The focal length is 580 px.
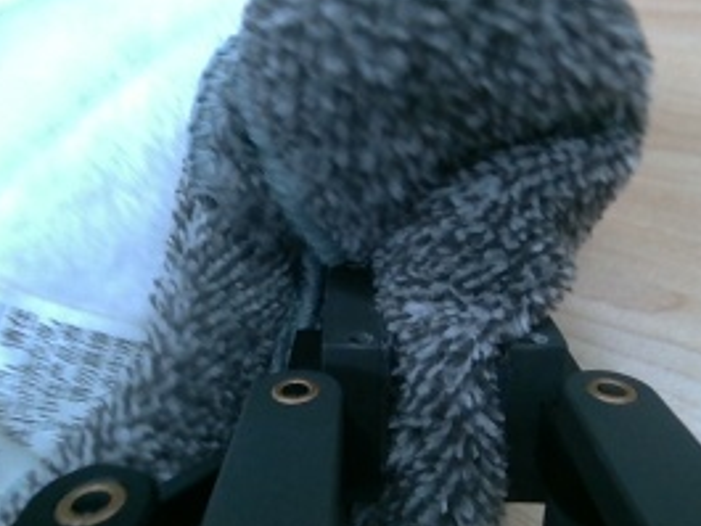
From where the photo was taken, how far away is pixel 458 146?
0.266 feet

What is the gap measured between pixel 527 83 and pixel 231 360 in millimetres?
61

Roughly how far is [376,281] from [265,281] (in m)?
0.020

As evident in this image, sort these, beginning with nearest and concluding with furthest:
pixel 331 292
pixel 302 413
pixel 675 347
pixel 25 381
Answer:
1. pixel 302 413
2. pixel 331 292
3. pixel 25 381
4. pixel 675 347

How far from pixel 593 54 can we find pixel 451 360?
0.045 metres

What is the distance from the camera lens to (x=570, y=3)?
0.246 ft

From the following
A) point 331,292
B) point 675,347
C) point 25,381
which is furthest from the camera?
point 675,347

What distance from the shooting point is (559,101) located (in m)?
0.077

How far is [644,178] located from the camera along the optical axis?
184mm

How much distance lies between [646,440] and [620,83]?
4.6 centimetres

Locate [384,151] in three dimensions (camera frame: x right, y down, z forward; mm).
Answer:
(5, -16, 82)

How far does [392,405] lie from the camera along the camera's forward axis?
79 mm

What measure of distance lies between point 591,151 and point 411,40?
30 millimetres

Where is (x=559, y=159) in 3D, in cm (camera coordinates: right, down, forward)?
(3.0, -1.5, 8.0)

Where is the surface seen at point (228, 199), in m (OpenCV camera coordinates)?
(-0.019, -0.010, 0.093)

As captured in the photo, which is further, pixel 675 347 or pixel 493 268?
pixel 675 347

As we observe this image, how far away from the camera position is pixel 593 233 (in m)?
0.180

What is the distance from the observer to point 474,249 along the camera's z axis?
0.082 metres

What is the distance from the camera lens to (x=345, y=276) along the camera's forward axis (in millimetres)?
92

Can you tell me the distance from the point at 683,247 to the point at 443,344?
4.99 inches

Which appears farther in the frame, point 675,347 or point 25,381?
point 675,347

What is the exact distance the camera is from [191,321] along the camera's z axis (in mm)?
93
